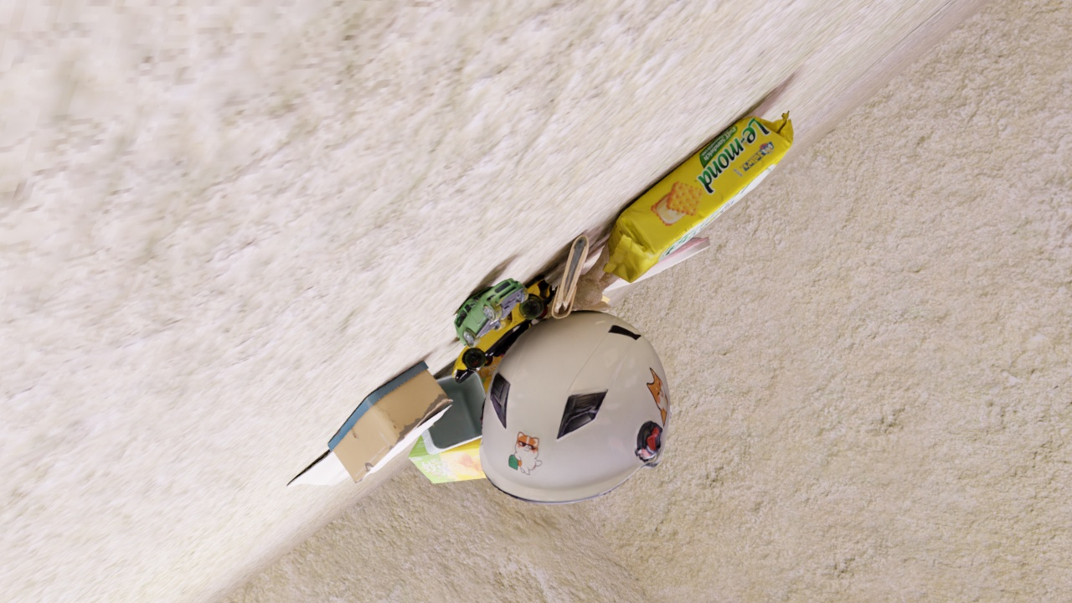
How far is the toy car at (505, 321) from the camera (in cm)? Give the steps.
Endpoints: (543, 278), (453, 377)
Physical span ≈ 15.1 cm
Span in the image = √((543 − 453)² + (377 − 278)²) = 134 px
Focal length ≈ 770 px
Depth = focal length × physical span ÷ span in the image = 770 × 15.1 ÷ 134 = 86.8 cm
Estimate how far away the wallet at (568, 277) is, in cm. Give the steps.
Endpoints: (586, 235), (556, 319)
Physical span ≈ 9.8 cm
Span in the image = √((586 − 556)² + (319 − 235)²) = 89 px
Depth = focal length × physical span ÷ span in the image = 770 × 9.8 ÷ 89 = 84.8 cm
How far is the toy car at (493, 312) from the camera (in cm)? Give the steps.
Endpoints: (456, 335), (524, 285)
Physical span ≈ 7.5 cm
Span in the image = √((524 − 456)² + (335 − 285)²) = 84 px
Depth = focal length × physical span ÷ span in the image = 770 × 7.5 ÷ 84 = 68.8 cm
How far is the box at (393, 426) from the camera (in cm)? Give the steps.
Endpoints: (337, 458), (438, 384)
Physical span ≈ 13.9 cm
Span in the image = √((438 − 337)² + (458 − 384)²) = 125 px
Depth = focal length × physical span ÷ span in the image = 770 × 13.9 ÷ 125 = 85.6 cm
